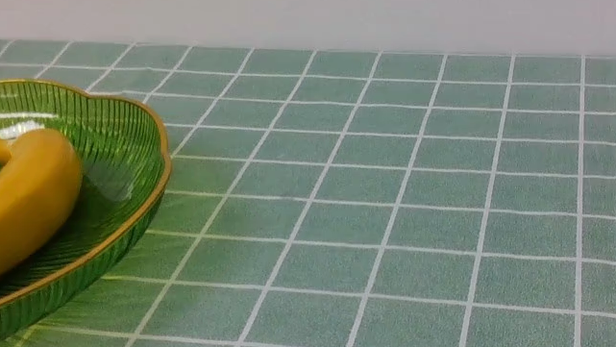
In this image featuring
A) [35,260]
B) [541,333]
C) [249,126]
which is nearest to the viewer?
[541,333]

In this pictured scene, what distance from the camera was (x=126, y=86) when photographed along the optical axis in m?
0.62

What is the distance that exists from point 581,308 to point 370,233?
11.6cm

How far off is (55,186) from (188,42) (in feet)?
0.87

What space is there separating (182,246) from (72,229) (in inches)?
2.37

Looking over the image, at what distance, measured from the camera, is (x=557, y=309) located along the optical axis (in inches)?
14.44

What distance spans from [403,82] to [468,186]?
0.476 ft

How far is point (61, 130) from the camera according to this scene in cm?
52.0

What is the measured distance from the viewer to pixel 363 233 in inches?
17.24

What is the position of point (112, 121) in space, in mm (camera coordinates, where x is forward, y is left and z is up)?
(508, 109, 28)

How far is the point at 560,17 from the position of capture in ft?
1.93

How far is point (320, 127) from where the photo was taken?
544mm

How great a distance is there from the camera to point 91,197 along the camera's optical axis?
1.598 feet

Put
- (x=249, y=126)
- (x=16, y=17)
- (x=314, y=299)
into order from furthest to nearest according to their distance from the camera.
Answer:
(x=16, y=17) > (x=249, y=126) > (x=314, y=299)

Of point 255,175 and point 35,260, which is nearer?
point 35,260

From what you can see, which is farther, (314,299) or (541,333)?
(314,299)

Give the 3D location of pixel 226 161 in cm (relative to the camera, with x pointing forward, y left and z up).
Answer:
(51.8, 4.7, 0.7)

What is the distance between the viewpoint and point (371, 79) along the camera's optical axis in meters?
0.60

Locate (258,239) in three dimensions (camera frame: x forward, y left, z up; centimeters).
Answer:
(44.3, 2.5, -3.4)

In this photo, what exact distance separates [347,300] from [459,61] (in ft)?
0.90

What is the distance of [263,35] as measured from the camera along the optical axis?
0.66 meters

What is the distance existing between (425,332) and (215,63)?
1.109 feet
